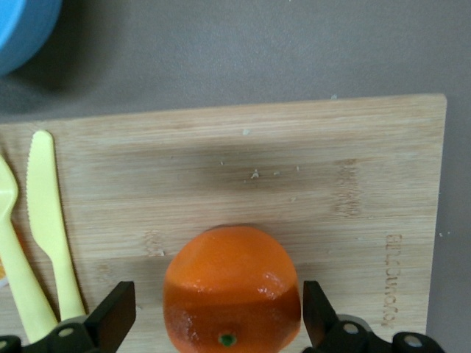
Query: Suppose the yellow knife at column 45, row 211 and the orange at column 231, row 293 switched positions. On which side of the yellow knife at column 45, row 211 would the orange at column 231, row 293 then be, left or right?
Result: left
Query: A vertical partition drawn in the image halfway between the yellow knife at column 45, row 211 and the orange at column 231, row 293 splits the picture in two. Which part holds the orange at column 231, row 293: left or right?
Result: right
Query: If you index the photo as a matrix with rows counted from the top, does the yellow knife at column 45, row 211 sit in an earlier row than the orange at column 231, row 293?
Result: yes
